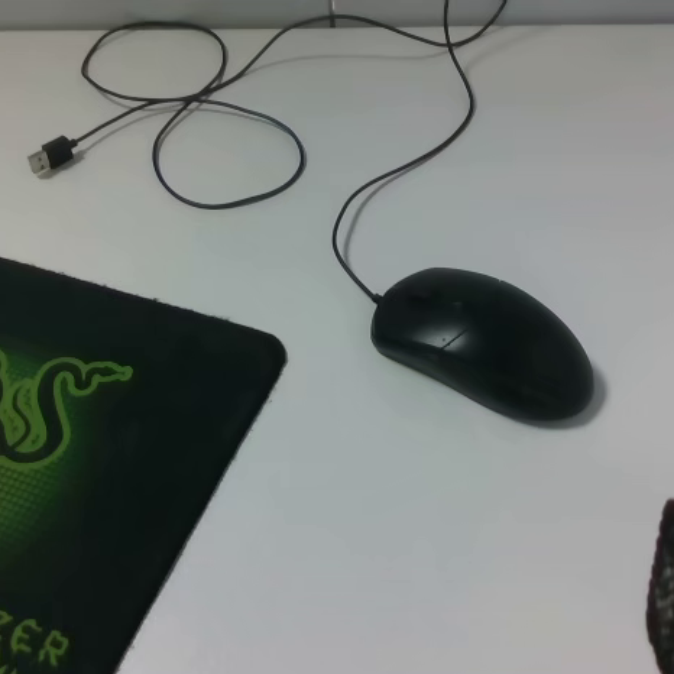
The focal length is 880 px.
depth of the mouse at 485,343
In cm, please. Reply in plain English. The estimated depth of the mouse at 485,343 from the camera is 41.4 centimetres.
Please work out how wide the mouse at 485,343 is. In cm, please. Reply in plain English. The width across the mouse at 485,343 works out to 5.9 centimetres.
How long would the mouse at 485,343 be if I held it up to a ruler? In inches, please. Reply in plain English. The longest visible dimension of the mouse at 485,343 is 4.4 inches.
